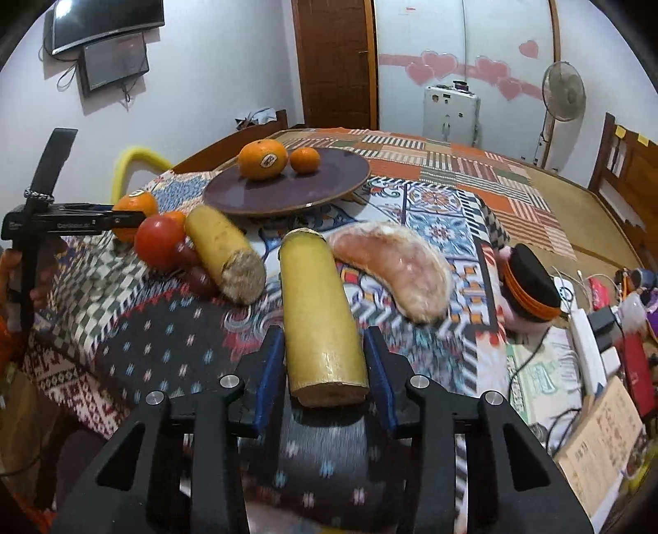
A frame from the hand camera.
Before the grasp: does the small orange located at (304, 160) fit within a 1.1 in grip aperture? nope
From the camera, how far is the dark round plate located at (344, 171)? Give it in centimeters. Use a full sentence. The camera is separated from the dark round plate located at (344, 171) by 28.7 cm.
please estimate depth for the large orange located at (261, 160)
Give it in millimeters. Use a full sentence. The depth of the large orange located at (261, 160) is 274 mm.
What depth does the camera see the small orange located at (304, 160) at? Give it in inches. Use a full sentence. The distance between the lens and the small orange located at (304, 160) is 11.5 in.
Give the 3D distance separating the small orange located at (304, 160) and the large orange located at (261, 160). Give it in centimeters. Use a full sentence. Measured in 3D, the distance from the small orange located at (304, 160) to the large orange located at (261, 160) is 5.4 cm.
